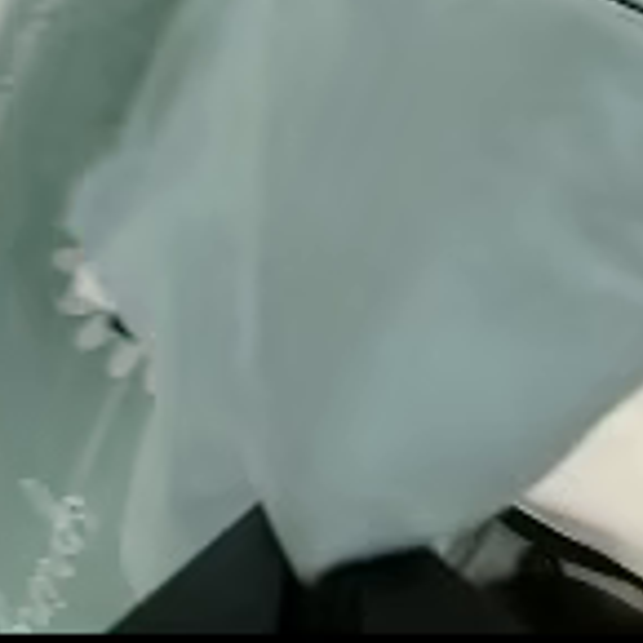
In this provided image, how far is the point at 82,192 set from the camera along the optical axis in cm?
49.8

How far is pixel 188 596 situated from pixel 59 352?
0.387 metres

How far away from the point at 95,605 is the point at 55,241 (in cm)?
19.1

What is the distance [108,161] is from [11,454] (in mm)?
160

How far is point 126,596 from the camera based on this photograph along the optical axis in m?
0.526

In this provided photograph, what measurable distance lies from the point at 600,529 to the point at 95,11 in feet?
1.125

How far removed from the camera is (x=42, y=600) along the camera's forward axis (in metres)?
0.533

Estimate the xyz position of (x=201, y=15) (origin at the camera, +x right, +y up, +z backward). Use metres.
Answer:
(-0.056, 0.144, -0.475)

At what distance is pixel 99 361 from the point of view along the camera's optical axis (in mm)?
507

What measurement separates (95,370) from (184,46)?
0.165 m

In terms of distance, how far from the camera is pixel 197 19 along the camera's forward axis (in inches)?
18.74

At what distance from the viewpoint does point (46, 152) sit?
496 mm

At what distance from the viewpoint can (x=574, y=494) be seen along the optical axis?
480mm

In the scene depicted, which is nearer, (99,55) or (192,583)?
(192,583)

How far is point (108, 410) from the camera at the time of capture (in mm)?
510

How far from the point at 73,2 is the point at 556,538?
34.3 centimetres

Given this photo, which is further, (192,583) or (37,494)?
(37,494)

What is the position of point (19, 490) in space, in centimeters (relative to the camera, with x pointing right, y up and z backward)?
(-15.6, -8.7, -52.5)

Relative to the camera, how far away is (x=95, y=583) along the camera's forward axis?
52.7cm

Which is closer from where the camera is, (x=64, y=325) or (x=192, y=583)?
(x=192, y=583)

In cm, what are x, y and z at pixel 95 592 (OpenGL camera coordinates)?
(-11.8, -14.1, -52.8)
